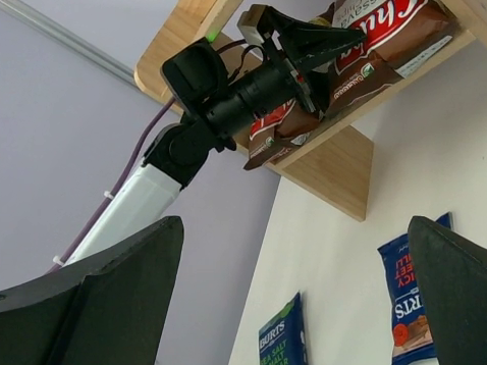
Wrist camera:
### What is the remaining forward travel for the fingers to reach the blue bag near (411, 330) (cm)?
Approximately 9.6 cm.

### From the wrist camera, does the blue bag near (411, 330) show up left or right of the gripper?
Right.

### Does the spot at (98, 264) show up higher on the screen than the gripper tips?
No.

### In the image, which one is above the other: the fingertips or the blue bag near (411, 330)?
The fingertips.

